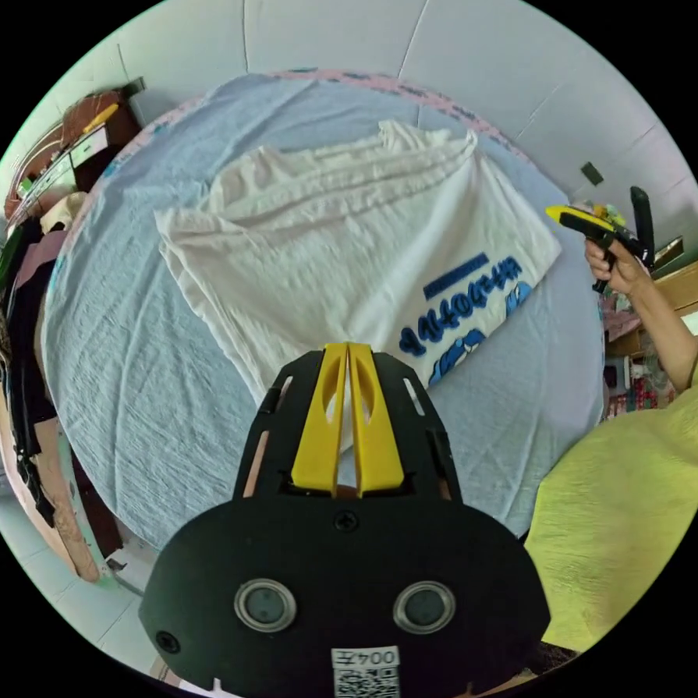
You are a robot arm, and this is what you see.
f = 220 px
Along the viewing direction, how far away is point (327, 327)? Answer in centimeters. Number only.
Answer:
20.7
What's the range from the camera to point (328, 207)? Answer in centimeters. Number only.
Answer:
22.4
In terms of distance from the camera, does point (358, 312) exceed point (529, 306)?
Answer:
no
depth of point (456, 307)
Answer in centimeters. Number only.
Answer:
23.4
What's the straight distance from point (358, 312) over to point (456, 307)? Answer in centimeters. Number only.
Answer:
11.7
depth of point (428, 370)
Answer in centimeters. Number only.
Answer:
22.0
